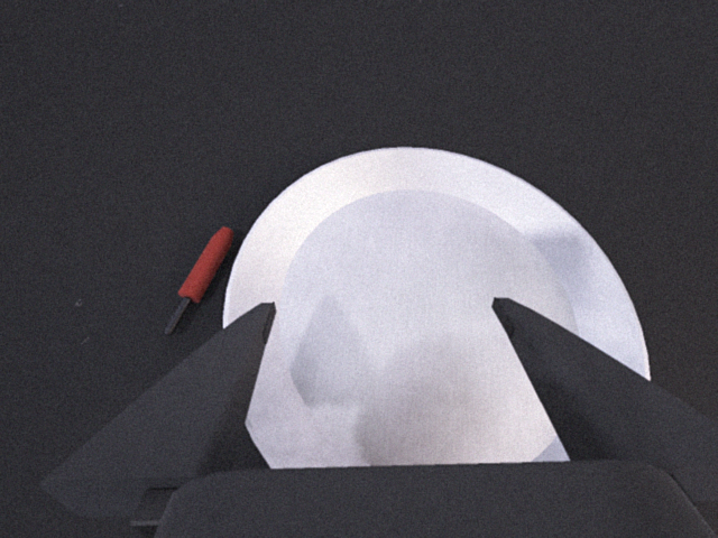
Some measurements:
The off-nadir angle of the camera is 28°.
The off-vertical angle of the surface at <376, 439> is 90°.
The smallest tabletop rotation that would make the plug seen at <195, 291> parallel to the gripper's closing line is 73°.
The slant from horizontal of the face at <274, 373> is 33°.
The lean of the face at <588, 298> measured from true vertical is 57°.
